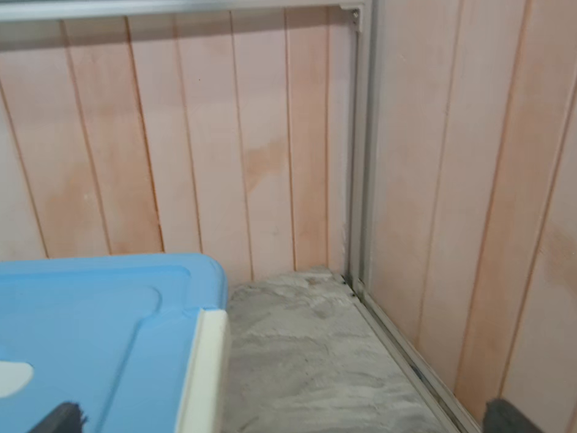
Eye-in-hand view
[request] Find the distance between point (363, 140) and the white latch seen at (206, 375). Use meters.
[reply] 0.396
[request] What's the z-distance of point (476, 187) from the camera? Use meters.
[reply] 0.414
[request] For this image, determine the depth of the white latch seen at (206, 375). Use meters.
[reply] 0.241
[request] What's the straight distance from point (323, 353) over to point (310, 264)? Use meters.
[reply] 0.171
